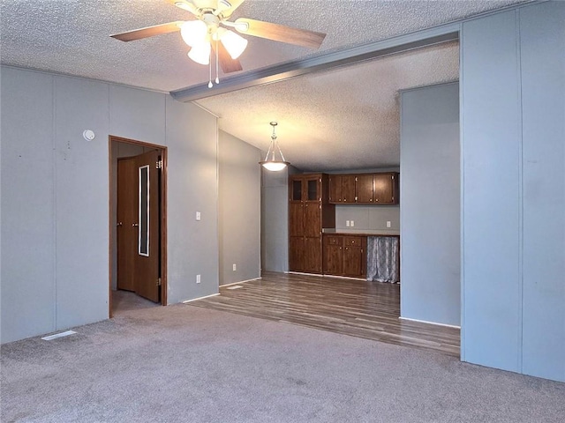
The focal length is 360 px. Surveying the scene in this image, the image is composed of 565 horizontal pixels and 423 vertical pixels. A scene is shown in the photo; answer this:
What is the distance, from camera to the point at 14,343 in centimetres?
349

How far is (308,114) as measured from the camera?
17.6 ft

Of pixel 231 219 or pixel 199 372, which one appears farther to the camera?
pixel 231 219

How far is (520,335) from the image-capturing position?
285 centimetres

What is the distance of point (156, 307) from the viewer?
489 centimetres

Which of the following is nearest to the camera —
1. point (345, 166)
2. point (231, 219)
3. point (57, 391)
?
point (57, 391)

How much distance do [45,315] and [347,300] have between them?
3765mm

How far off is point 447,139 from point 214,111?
11.1 feet

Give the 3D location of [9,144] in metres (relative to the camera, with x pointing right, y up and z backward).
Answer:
(-2.67, 0.65, -3.52)

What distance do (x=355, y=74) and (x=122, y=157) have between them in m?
4.01

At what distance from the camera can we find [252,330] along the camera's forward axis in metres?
3.87

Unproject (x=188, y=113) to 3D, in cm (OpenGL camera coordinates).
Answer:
(-138, 145, -530)

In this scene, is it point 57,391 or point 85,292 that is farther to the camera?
point 85,292

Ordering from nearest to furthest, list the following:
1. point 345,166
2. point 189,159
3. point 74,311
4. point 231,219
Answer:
point 74,311
point 189,159
point 231,219
point 345,166

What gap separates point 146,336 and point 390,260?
4.68 metres

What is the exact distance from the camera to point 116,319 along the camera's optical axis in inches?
169

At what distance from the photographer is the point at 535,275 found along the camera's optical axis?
2.79 metres

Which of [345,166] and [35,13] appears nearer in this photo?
[35,13]

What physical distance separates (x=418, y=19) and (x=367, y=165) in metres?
4.62

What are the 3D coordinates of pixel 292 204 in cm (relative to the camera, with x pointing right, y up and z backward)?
(23, 15, -800)

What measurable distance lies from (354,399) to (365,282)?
457 cm

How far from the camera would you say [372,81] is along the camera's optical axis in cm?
421

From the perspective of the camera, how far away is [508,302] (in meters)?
2.89
